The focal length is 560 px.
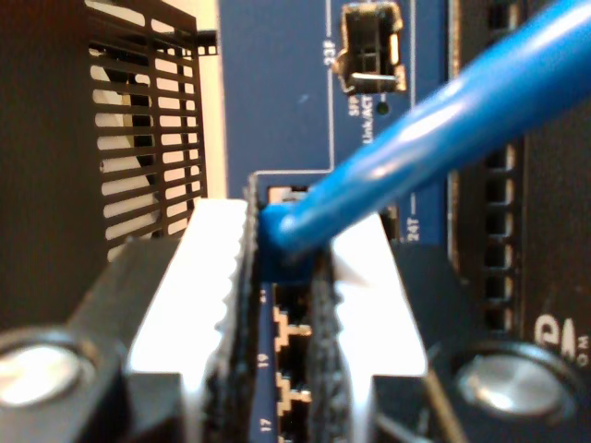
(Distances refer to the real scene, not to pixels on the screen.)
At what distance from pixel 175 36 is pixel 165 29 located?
0.058 ft

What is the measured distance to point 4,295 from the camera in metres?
0.28

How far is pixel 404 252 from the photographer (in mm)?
94

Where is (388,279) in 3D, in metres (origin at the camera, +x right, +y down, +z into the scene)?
(0.013, 0.009, 0.085)

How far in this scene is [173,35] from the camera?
0.45 meters

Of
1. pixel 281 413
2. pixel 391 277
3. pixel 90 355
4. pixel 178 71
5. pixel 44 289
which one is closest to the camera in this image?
pixel 90 355

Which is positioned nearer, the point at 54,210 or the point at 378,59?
the point at 378,59

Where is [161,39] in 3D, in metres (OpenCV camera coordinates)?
(-0.108, -0.138, 0.434)

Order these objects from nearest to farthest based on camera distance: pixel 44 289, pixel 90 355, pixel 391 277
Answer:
pixel 90 355
pixel 391 277
pixel 44 289

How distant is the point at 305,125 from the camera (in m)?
0.11

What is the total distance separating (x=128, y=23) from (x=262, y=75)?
315mm

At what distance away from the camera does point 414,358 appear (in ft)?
0.22

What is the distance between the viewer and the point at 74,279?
0.33m

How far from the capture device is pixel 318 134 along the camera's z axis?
0.366ft

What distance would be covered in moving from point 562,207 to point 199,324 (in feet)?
0.21

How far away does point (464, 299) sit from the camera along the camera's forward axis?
8.1 centimetres

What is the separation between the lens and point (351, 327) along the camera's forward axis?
0.07 metres

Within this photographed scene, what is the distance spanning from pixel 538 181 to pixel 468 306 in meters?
0.03

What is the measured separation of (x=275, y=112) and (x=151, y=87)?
33.5 cm

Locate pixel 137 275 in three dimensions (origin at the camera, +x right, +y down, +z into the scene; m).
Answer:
(-0.025, 0.008, 0.084)

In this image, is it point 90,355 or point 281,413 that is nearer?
point 90,355

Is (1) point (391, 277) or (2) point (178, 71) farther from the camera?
(2) point (178, 71)

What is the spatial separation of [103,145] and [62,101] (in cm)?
4.6
